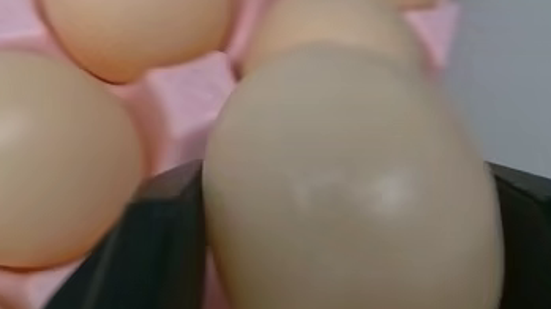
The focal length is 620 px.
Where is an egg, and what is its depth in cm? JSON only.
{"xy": [352, 215], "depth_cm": 7.7}
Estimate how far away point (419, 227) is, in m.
0.077
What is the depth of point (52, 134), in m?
0.101
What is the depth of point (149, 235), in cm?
7.7
